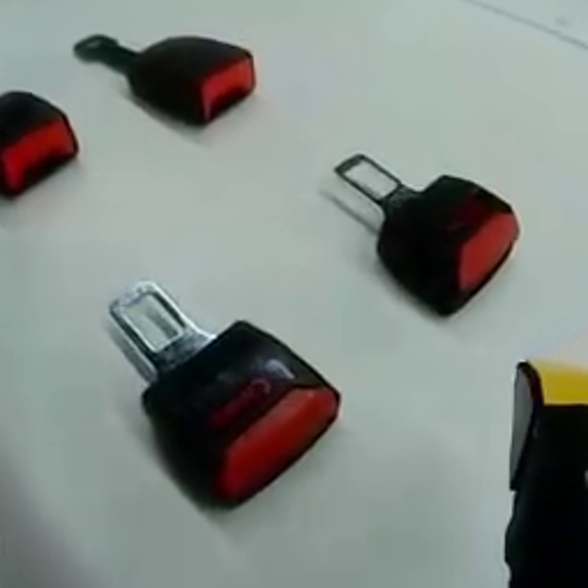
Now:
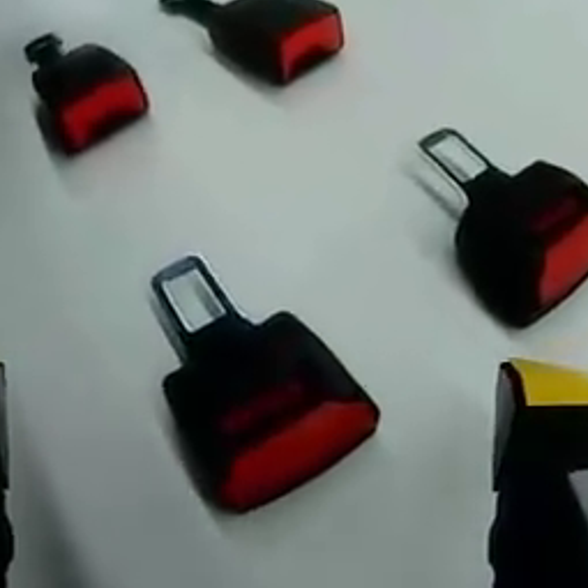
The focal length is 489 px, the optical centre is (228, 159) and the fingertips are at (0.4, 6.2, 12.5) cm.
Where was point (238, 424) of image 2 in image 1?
[224, 417]
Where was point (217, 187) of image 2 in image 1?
[154, 221]
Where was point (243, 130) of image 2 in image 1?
[168, 168]
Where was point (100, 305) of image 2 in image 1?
[59, 335]
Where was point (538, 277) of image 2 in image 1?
[456, 272]
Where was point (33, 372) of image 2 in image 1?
[3, 402]
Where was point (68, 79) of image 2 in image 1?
[1, 124]
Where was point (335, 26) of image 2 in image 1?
[249, 69]
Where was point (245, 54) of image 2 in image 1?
[164, 97]
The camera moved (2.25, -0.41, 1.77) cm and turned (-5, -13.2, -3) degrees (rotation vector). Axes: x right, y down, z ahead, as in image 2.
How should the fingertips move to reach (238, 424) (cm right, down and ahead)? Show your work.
Same point in image 1: (224, 417)
Lens distortion: significant, but it mostly cancels in the depth
Without the rotation = (224, 417) rotated by (5, 13.2, 3) degrees = (324, 372)
Shift in x = 324 - 238 = 86 px
Pixels from centre = 324 - 228 = 96 px
Depth = (focal length * move right - pixels from centre * move ahead) / shift = (489 * 2.25 - 96 * 1.77) / 86 = (1100.25 - 169.92) / 86 = 930.33 / 86 = 10.8 cm
Right of the camera ~ 0.2 cm
Down from the camera ~ 6.5 cm
Offset = (right, down, depth) - fingertips = (0.2, 6.5, 10.8) - (0.4, 6.2, 12.5) = (-0.2, 0.3, -1.7) cm
Would closing now pinch that exact spot? yes
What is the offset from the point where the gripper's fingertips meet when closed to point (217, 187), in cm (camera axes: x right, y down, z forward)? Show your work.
Same point in image 1: (154, 221)
Lens distortion: small
Without the rotation = (154, 221) rotated by (5, 13.2, 3) degrees = (265, 177)
Shift in x = 265 - 217 = 48 px
Pixels from centre = 265 - 228 = 37 px
Depth = (focal length * move right - pixels from centre * move ahead) / shift = (489 * 2.25 - 37 * 1.77) / 48 = (1100.25 - 65.49) / 48 = 1034.76 / 48 = 21.6 cm
Right of the camera = (x - centre x) * depth / focal length = (217 - 228) * 21.6 / 489 = -0.5 cm
Down from the camera = (y - centre y) * depth / focal length = (187 - 159) * 21.6 / 489 = 1.2 cm
Offset = (right, down, depth) - fingertips = (-0.5, 1.2, 21.6) - (0.4, 6.2, 12.5) = (-0.9, -5.0, 9.1) cm
Would closing now pinch that exact spot? no
